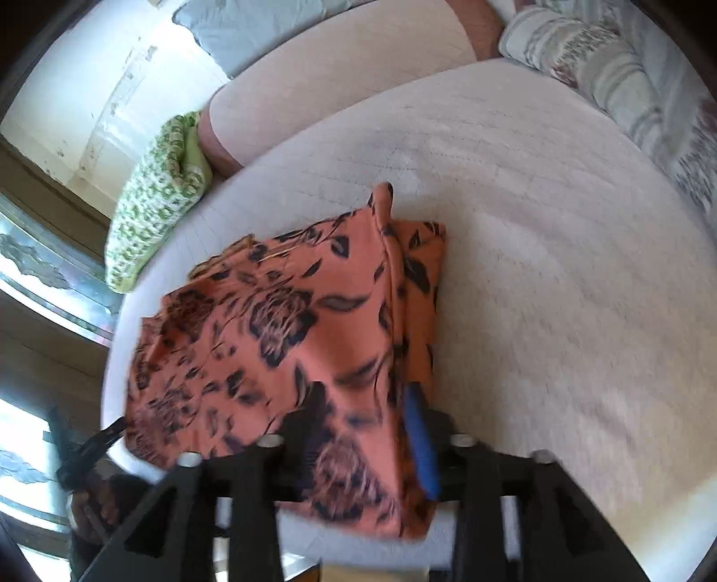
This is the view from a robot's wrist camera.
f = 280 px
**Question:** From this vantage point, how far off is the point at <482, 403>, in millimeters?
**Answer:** 153 millimeters

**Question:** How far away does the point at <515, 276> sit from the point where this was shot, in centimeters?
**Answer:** 17.6 centimeters

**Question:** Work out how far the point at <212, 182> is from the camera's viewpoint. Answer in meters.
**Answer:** 0.616 meters

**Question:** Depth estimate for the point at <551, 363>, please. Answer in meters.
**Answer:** 0.142 meters

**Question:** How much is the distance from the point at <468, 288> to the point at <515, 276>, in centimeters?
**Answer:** 3.7 centimeters

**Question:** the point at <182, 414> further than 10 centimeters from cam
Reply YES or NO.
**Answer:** YES

